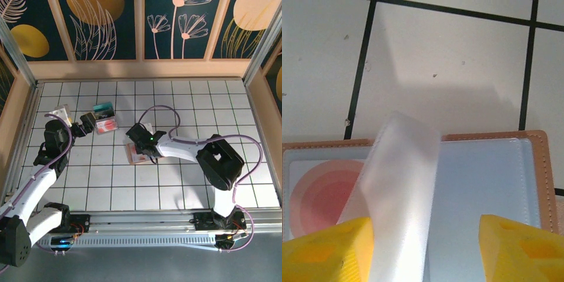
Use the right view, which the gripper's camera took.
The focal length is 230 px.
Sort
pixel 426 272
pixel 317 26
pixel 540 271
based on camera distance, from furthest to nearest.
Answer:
pixel 317 26, pixel 426 272, pixel 540 271

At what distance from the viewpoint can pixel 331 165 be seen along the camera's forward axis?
0.126 m

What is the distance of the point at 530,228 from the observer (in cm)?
7.7

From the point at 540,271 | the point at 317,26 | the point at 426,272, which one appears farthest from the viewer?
the point at 317,26

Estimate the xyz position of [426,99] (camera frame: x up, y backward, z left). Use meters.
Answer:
(0.025, -0.137, -0.002)

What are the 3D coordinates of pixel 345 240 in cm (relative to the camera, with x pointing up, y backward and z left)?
(-3.1, -7.1, 2.4)

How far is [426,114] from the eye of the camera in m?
0.136

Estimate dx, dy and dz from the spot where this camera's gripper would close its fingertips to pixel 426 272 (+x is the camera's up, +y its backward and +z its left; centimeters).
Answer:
(-3.3, -2.7, -0.1)

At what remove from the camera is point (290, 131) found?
0.132 metres

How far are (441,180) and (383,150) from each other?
0.035 metres

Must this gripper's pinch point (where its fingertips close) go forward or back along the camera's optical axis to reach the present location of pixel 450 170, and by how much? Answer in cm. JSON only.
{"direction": "forward", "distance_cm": 3.4}

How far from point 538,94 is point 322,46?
133 millimetres

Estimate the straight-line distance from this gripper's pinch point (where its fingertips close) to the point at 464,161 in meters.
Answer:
0.048

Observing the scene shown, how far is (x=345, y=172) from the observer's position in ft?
0.414

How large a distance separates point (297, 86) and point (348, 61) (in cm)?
3.3

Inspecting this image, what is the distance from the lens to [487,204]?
0.124 meters

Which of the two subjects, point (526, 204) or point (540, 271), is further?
point (526, 204)

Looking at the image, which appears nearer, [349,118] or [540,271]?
[540,271]

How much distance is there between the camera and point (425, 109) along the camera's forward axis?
5.36 inches

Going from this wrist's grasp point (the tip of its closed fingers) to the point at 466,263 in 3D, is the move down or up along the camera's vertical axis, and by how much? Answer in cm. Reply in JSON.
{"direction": "down", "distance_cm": 2.8}

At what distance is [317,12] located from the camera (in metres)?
0.140

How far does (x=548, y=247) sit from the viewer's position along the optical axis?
69 mm

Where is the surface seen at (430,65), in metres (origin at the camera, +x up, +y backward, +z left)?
(0.045, -0.139, -0.004)

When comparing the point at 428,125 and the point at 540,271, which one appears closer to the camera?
the point at 540,271

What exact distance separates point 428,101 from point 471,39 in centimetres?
4.7

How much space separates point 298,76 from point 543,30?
152 mm

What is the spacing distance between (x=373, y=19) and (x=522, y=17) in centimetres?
9.2
